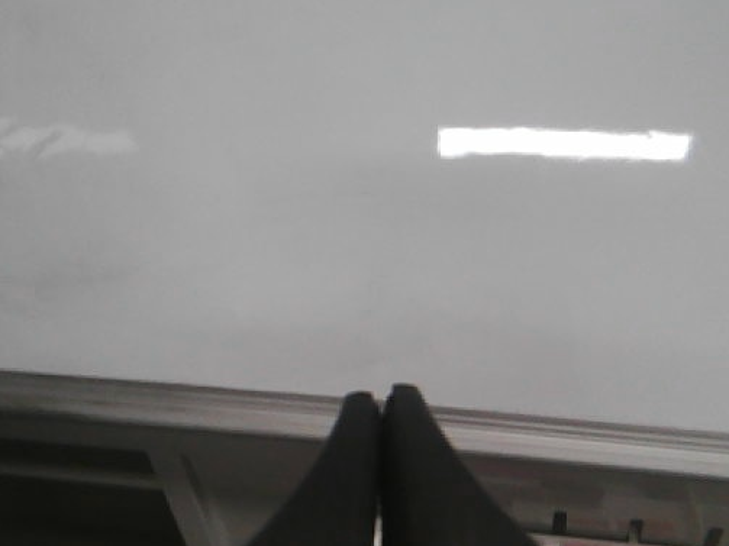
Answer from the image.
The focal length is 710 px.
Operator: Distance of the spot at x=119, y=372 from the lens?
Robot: About 33.7 cm.
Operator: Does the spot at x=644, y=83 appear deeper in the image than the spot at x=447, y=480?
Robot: Yes.
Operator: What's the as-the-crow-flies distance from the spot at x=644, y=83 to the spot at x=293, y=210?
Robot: I'd say 14.9 cm.
